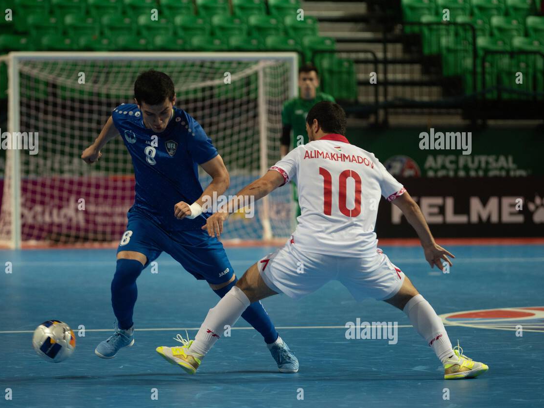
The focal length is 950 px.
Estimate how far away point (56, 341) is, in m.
5.738
